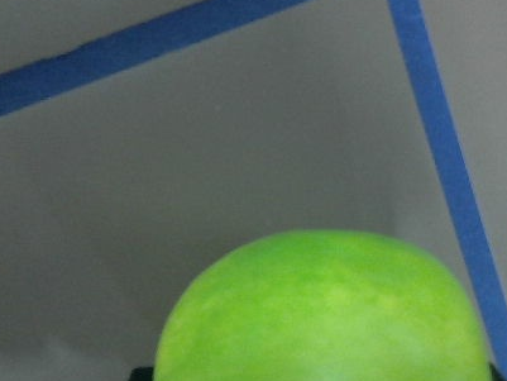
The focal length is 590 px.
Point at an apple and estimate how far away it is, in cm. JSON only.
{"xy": [323, 353], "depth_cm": 12.2}
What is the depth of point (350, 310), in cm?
12.7
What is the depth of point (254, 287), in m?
0.133
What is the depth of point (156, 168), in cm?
16.3
